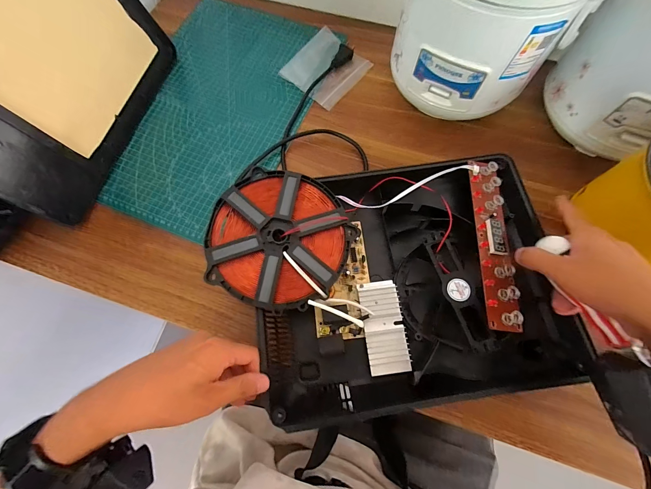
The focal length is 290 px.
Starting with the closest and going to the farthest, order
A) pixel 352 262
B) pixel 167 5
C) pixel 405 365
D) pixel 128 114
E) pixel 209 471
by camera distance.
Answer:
pixel 405 365
pixel 352 262
pixel 209 471
pixel 128 114
pixel 167 5

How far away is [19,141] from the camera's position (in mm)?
346

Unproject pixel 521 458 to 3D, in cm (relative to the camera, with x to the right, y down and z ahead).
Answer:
(30.9, 33.7, 46.8)

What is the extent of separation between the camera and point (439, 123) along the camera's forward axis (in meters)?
0.460

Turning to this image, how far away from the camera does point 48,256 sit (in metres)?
0.396

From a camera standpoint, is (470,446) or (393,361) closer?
(393,361)

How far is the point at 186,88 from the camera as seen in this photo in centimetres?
48.6

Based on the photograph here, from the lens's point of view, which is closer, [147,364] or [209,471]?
[147,364]

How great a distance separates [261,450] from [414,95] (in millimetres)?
546

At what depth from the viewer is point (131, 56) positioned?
17.44 inches

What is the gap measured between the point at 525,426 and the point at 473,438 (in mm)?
161

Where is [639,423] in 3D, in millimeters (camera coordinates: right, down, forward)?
(231, 132, 219)

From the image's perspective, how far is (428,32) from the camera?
367 mm

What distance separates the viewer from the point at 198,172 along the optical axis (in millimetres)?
433

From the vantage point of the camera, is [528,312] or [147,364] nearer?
[147,364]

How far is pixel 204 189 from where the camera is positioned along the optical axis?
424mm

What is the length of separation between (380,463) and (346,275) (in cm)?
27.8

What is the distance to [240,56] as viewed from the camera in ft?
1.695

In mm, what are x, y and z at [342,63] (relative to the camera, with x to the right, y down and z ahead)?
(29, -312, 503)

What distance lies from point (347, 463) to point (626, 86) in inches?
23.18

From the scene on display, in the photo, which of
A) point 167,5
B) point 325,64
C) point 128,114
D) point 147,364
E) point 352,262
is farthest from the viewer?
point 167,5

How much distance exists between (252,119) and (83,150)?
0.773ft

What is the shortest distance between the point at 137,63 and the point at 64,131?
0.161 meters
